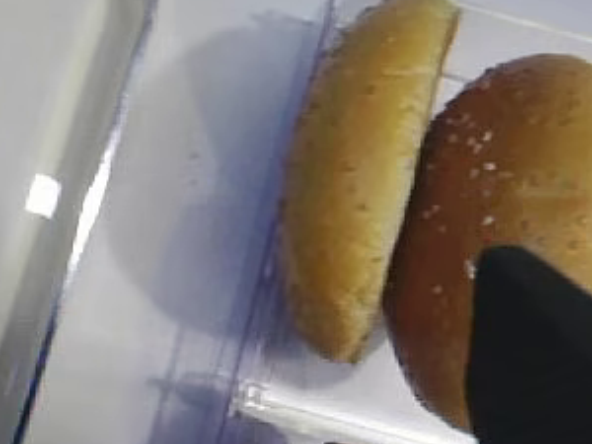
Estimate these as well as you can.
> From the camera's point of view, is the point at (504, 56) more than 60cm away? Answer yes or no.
no
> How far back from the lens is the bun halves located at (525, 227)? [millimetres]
212
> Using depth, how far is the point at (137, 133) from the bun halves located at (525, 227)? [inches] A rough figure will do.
5
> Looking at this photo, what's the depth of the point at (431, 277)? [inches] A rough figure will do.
9
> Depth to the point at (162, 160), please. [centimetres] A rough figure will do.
29
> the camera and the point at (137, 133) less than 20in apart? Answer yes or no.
yes
